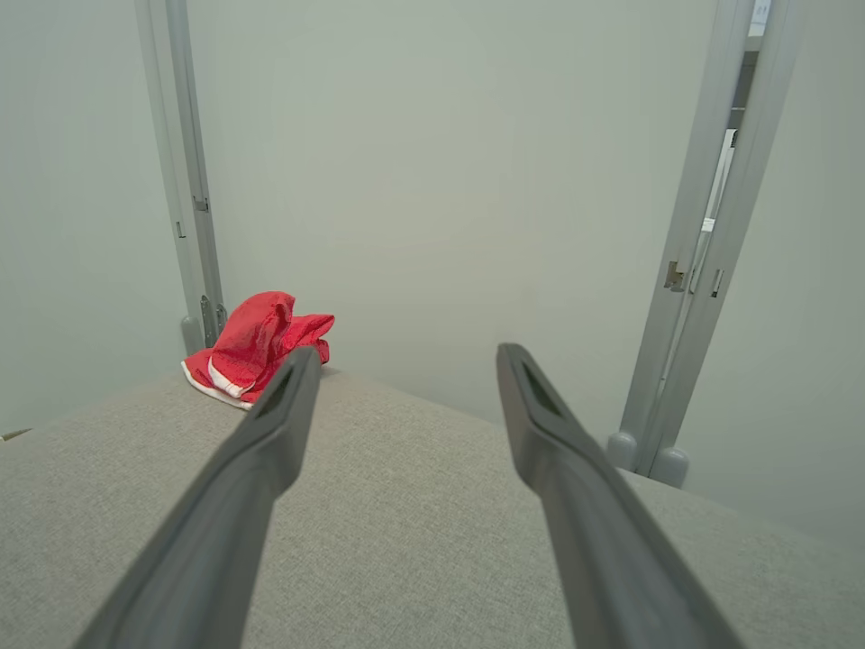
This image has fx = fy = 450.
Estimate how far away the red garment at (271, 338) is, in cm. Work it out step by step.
Physical size ≈ 16.1 cm
Endpoints: (193, 383), (315, 314)
Size in the image = √((315 - 193)² + (383 - 314)²) = 140 px
Distance = focal length · physical size / size in the image = 450 · 16.1 / 140 = 51.8 cm
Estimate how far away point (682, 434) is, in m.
0.612
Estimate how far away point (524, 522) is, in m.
0.326
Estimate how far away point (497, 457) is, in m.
0.407
